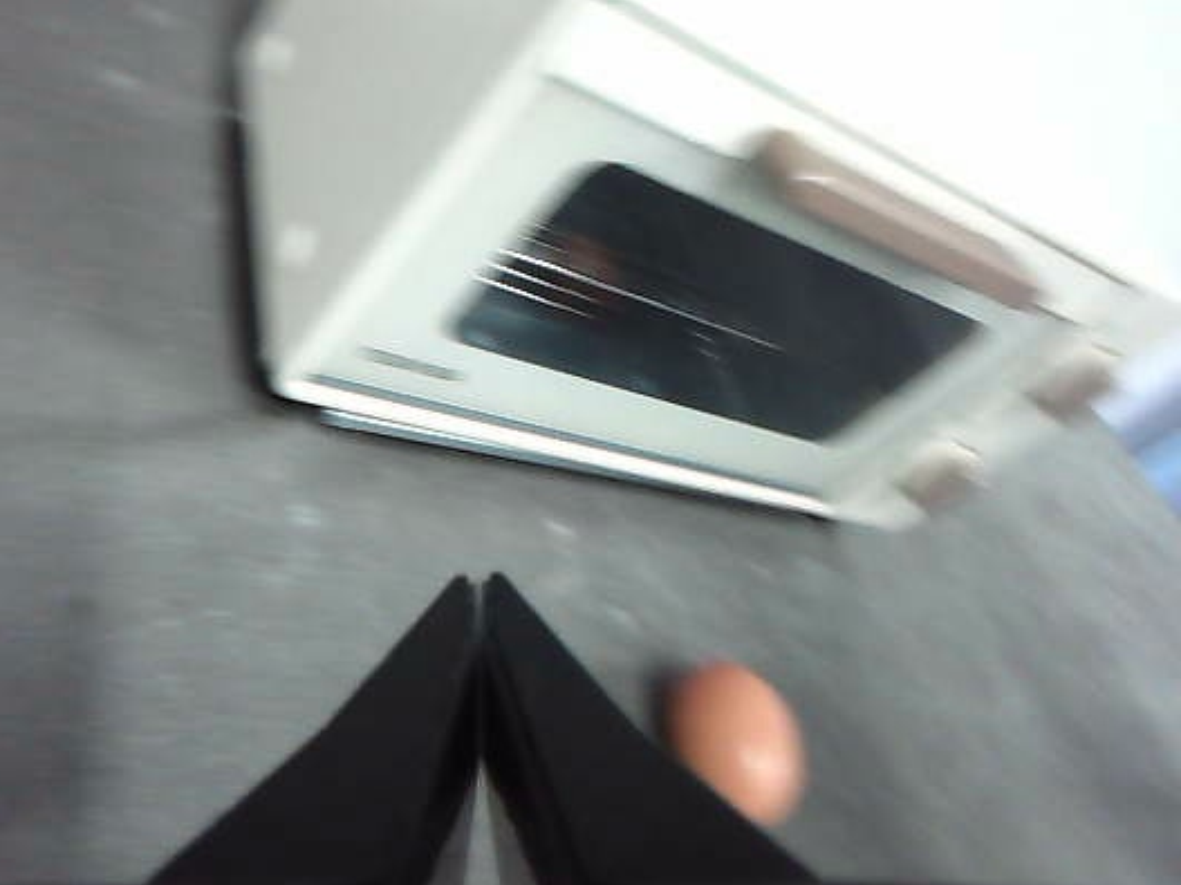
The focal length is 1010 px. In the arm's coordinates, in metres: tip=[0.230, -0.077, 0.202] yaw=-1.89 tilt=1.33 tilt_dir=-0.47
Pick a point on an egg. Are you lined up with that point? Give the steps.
Egg: pixel (736, 736)
Spot straight below the gripper: below the picture
Gap right in the picture ≈ 0.196 m
Gap up in the picture ≈ 0.131 m
Picture right, in the arm's axes = (cos(yaw), sin(yaw)) = (cos(-1.89), sin(-1.89)) = (-0.314, -0.949)
Picture up, in the arm's axes = (-sin(yaw), cos(yaw)) = (0.949, -0.314)
Move = gap right × picture right + gap up × picture up = 0.196 × (-0.314, -0.949) + 0.131 × (0.949, -0.314) = (0.063, -0.227) m
Target = tip + move = (0.230, -0.077) + (0.063, -0.227) = (0.293, -0.304) m
Length of the move = √(0.063² + (-0.227)²) = 0.236 m
Lined up (within 0.02 m)? 0.236 ≥ 0.02, so no
